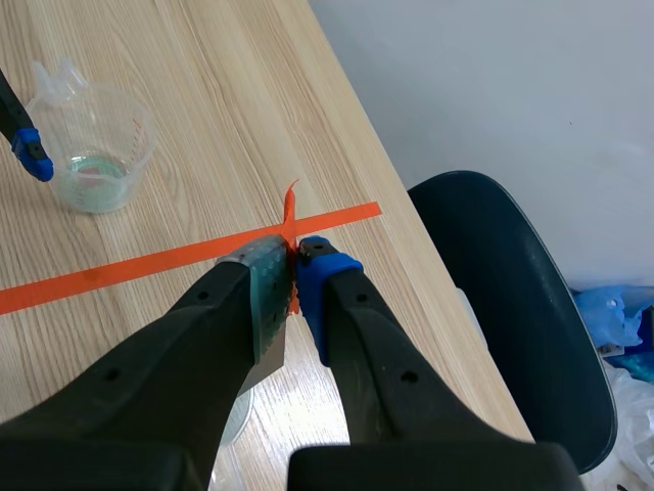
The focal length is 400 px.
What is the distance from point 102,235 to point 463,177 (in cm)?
46.1

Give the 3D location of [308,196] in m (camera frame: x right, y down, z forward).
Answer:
(-0.031, -0.057, 0.497)

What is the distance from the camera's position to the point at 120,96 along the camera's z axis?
1.115 ft

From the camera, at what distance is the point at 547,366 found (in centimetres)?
52.1

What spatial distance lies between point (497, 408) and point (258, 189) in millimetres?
399

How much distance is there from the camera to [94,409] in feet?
0.186

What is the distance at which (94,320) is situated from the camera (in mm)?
339

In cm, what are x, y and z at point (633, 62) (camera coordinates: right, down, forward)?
(65.3, -39.3, 86.0)

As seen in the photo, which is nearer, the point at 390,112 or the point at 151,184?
the point at 151,184

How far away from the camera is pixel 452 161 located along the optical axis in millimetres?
1198

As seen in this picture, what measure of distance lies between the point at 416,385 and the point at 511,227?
1.777 ft

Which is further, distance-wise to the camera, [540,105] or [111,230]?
[540,105]

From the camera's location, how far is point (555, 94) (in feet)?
3.133

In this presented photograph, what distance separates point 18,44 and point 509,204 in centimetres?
60.9

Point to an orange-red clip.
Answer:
[291, 221]

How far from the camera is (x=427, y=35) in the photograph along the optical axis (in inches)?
34.77

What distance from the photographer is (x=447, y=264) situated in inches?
22.92
